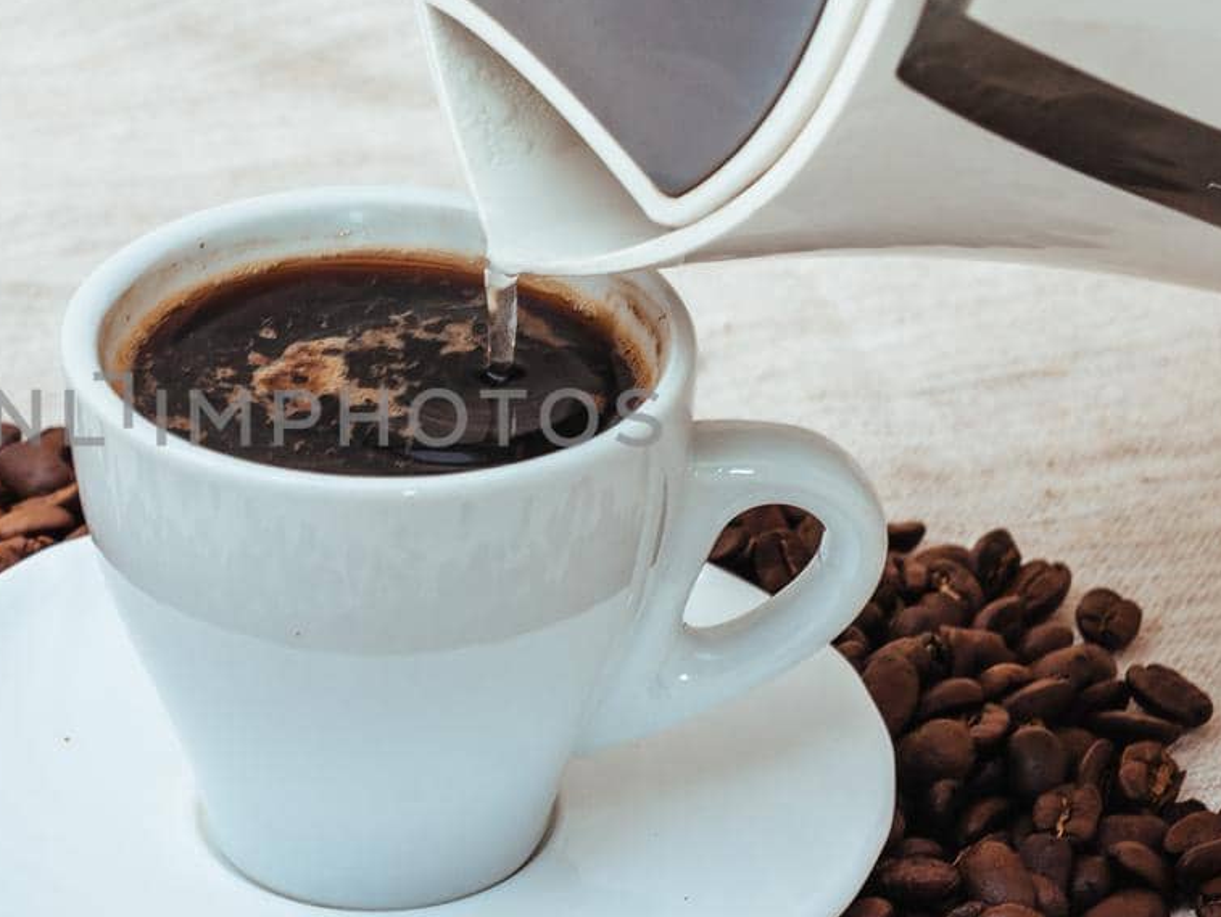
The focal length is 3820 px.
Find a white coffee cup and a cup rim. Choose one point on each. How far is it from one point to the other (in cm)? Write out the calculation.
White coffee cup: at (434, 584), depth ≈ 45.8 cm
Cup rim: at (310, 205), depth ≈ 51.8 cm
Gap in the image plane ≈ 5.1 cm
Depth gap = 51.8 − 45.8 = 6.0 cm
Total distance = √(gap in the image plane² + depth gap²) = √(5.1² + 6.0²) = 7.9 cm
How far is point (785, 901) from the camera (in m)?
0.480
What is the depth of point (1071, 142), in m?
0.433
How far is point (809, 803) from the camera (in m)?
0.499
